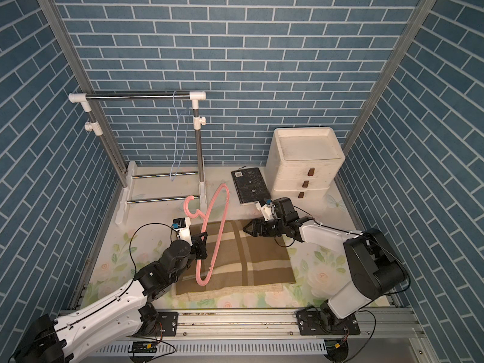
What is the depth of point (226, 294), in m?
0.809
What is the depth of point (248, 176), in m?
1.160
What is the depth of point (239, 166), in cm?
124.9
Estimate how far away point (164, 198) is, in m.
1.081
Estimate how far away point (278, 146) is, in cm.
94.6
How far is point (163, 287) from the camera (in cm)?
57.8
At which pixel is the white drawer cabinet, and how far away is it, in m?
(303, 163), 0.904 m
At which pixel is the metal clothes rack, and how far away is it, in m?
(127, 174), 1.132 m
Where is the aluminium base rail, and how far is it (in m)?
(186, 336), 0.732 m
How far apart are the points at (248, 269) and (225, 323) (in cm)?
19.8
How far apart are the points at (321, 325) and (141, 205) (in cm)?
86.8
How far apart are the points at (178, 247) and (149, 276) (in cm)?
10.4
